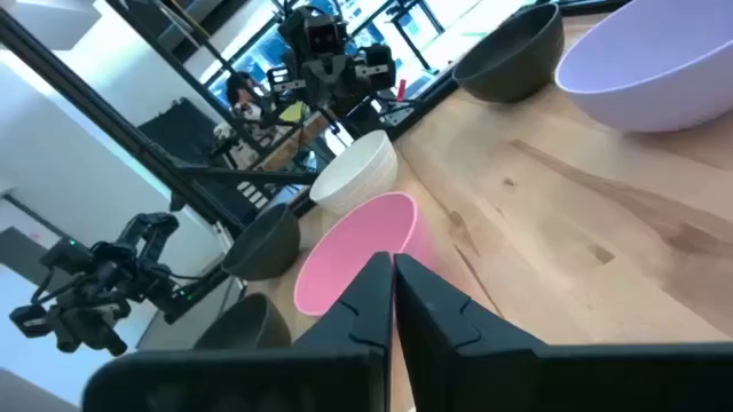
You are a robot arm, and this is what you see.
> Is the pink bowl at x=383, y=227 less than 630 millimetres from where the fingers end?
Yes
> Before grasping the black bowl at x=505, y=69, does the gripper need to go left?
No
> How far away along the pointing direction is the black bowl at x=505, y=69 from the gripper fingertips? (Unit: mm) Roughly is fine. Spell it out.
Three hundred ninety-six millimetres
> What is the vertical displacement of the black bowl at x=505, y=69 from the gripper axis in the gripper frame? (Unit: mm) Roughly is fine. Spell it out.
Up by fifty-two millimetres
